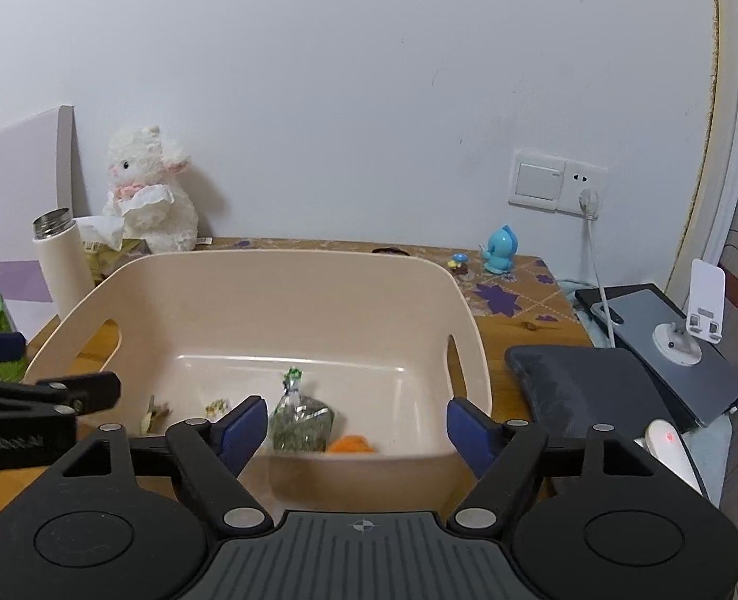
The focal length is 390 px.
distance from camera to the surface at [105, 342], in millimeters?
Roughly 396 millimeters from the viewpoint.
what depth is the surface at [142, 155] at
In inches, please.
Estimated at 18.8 inches.
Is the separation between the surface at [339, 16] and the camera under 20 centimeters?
no
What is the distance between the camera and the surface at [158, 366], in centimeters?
The depth is 35.3 centimeters.
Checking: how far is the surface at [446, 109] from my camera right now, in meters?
Somewhere near 0.524 meters.
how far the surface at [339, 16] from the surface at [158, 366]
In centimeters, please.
Roughly 51.5 centimeters.
